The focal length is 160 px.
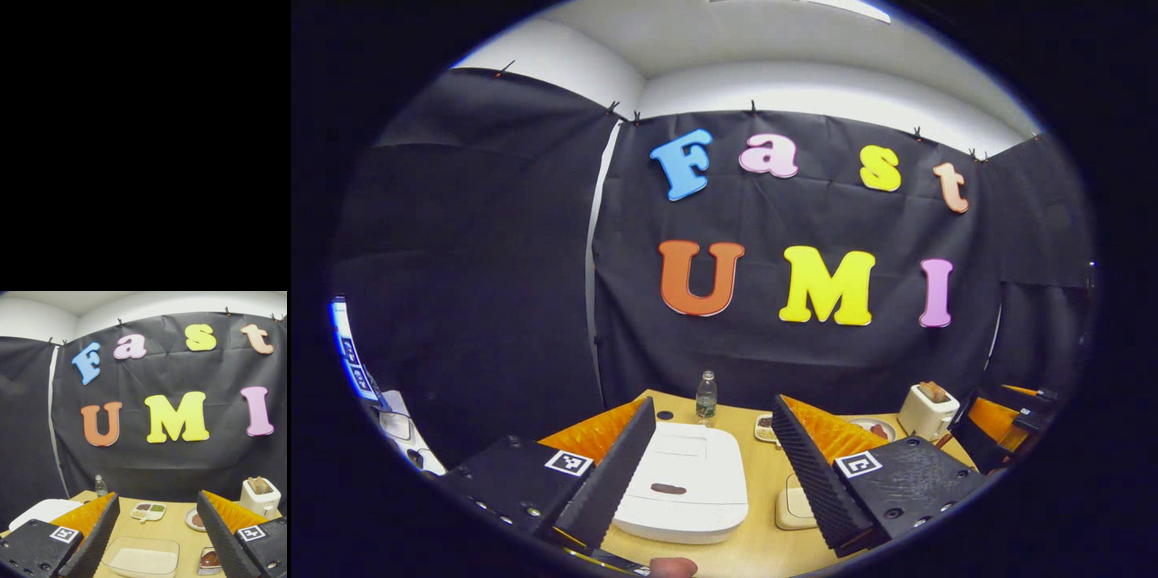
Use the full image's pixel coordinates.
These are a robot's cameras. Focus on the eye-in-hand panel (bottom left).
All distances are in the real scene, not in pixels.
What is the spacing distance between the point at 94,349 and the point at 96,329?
444 millimetres

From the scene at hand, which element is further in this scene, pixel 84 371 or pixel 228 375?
pixel 84 371

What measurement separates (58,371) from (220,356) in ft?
3.91

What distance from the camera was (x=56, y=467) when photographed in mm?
1032

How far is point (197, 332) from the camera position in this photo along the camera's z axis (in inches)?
31.83

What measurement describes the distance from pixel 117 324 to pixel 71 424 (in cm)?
101.5

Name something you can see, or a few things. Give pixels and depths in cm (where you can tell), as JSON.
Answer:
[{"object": "clear rice tray", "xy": [141, 559]}, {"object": "divided dish", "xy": [147, 511], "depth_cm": 68.9}, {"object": "small plate", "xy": [196, 520], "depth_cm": 55.2}, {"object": "white toaster", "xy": [259, 499], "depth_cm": 38.4}]

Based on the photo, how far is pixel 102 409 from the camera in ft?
3.23

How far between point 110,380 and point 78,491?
3.170 ft

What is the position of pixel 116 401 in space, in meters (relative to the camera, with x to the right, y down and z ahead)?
(-0.179, -0.246, 0.985)

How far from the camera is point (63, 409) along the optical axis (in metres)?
1.03

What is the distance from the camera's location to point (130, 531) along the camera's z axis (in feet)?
1.78

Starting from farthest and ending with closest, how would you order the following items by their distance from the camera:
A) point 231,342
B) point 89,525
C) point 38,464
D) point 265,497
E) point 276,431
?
point 38,464 → point 231,342 → point 276,431 → point 265,497 → point 89,525

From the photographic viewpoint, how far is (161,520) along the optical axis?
60.8cm

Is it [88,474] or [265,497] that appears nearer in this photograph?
[265,497]

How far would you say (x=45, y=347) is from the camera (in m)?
0.90

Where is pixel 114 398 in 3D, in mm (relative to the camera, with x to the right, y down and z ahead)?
(-193, -262, 988)

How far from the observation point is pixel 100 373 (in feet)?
3.26
